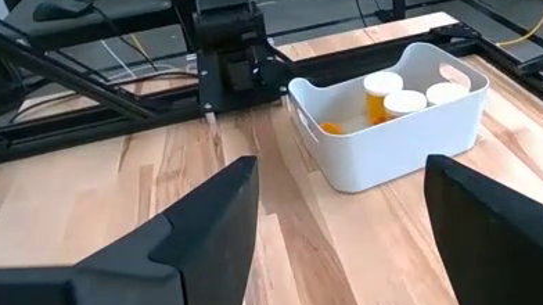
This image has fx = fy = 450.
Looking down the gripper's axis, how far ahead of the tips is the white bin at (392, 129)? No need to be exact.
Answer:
Approximately 30 cm.
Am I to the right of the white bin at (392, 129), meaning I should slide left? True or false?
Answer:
false
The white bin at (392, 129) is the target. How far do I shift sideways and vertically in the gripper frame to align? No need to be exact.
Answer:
Right by 7 cm, then down by 13 cm.
